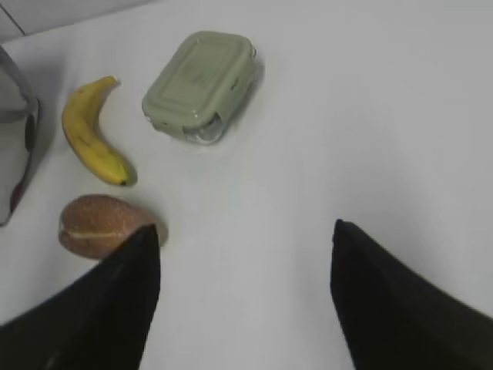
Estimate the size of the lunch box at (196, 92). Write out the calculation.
Physical size ≈ 14.8 cm
Opposite edges: (170, 135), (234, 34)
Size in the image = √((234 − 170)² + (135 − 34)²) = 120 px
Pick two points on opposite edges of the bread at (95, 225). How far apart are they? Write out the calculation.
Physical size ≈ 8.3 cm
Opposite edges: (60, 242), (137, 206)
Size in the image = √((137 − 60)² + (242 − 206)²) = 85 px
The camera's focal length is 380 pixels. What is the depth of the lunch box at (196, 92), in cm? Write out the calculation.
Distance from the camera = focal length × physical size ÷ size in the image = 380 × 14.8 ÷ 120 = 46.9 cm
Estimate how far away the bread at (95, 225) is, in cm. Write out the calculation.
Distance from the camera = focal length × physical size ÷ size in the image = 380 × 8.3 ÷ 85 = 37.1 cm
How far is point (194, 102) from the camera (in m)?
0.42
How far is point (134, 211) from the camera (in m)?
0.38
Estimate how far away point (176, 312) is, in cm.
36.1
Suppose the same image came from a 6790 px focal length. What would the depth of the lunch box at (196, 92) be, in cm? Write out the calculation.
Distance from the camera = focal length × physical size ÷ size in the image = 6790 × 14.8 ÷ 120 = 837.4 cm
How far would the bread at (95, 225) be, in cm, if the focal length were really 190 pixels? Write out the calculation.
Distance from the camera = focal length × physical size ÷ size in the image = 190 × 8.3 ÷ 85 = 18.6 cm
